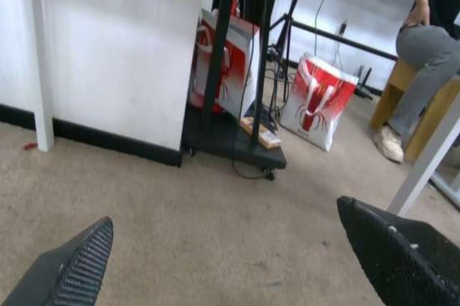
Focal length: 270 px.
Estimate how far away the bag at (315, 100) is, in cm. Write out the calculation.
Physical size ~ 27.2 cm
Edges: (290, 90), (341, 112)
Size in pixels = sqrt((341 - 290)**2 + (112 - 90)**2) = 56 px
Distance = focal length * physical size / size in pixels = 270 * 27.2 / 56 = 131.1 cm
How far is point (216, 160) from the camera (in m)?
1.082
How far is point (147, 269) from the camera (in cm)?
64.9
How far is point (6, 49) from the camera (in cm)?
81.8
